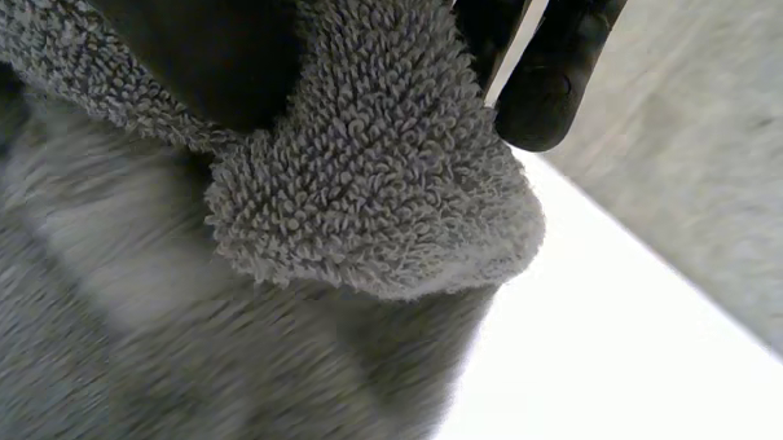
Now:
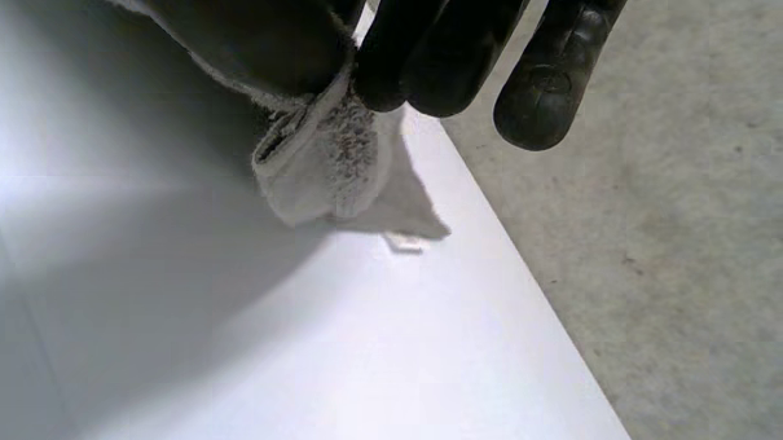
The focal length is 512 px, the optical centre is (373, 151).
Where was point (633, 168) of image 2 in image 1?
out of view
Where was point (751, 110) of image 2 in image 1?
out of view
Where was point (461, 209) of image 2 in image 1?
out of view
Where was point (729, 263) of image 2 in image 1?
out of view
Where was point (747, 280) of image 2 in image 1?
out of view
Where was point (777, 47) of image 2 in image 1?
out of view
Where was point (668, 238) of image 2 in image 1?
out of view
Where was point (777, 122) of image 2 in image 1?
out of view
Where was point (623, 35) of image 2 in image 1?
out of view
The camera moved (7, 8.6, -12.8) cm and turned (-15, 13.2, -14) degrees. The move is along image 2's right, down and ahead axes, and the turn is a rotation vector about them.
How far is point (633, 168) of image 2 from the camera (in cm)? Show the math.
Same point in image 1: out of view, so can't triangulate
Depth: about 57.3 cm
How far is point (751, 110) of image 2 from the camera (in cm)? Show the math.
Same point in image 1: out of view, so can't triangulate
Depth: about 51.9 cm
